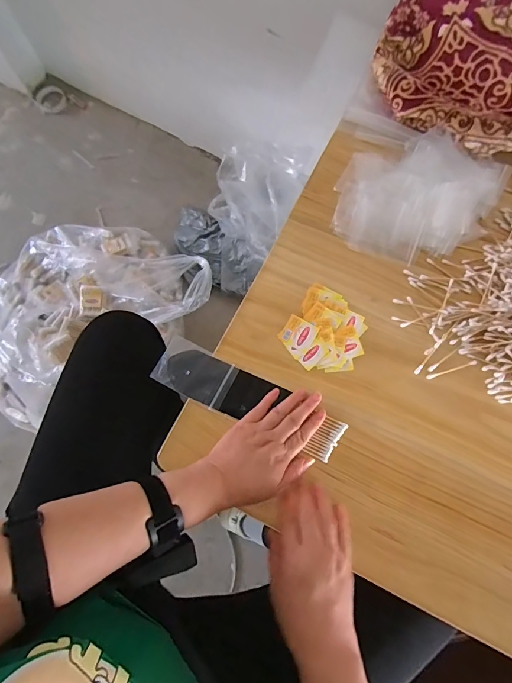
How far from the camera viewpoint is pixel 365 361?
49.3 cm

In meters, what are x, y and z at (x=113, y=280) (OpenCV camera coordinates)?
(-0.363, -0.155, 0.929)

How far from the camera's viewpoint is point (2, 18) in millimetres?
1110

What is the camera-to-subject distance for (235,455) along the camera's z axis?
427 millimetres

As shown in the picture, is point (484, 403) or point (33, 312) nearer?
point (484, 403)

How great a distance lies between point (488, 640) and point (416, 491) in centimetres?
17.1

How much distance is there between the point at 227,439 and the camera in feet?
1.451

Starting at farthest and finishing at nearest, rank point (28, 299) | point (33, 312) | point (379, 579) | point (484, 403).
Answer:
point (28, 299) → point (33, 312) → point (484, 403) → point (379, 579)

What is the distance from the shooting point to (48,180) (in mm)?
1124

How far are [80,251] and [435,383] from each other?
0.853 metres

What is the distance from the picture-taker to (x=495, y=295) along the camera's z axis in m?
0.504

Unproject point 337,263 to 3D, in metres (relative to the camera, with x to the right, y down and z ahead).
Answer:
(0.118, -0.112, 0.526)

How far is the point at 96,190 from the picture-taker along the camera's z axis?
112.8 cm

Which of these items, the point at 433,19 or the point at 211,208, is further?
the point at 211,208

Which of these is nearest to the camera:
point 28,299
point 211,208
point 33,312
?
point 33,312

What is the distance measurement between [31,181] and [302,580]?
51.45 inches

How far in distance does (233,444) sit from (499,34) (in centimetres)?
66.0

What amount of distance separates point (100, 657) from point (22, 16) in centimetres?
161.5

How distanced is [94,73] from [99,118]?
0.159m

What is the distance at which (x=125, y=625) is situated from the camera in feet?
1.179

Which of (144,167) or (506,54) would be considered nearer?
(506,54)

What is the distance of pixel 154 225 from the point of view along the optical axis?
1.102m

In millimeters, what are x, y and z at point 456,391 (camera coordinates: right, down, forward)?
(268, 67, 488)
